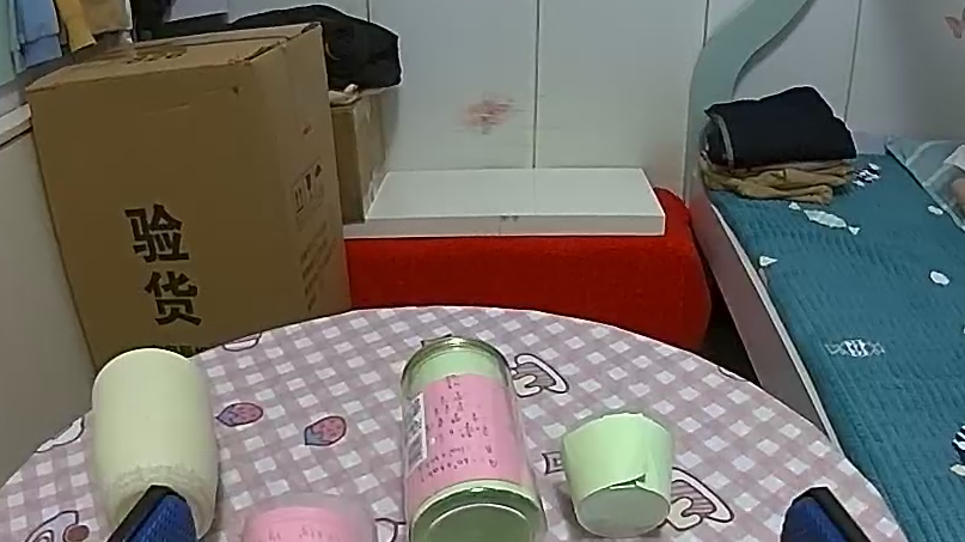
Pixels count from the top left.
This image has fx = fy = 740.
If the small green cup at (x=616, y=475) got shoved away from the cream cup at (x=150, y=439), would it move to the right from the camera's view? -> yes
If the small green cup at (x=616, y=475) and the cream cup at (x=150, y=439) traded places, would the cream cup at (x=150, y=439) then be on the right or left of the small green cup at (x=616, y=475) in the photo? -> right
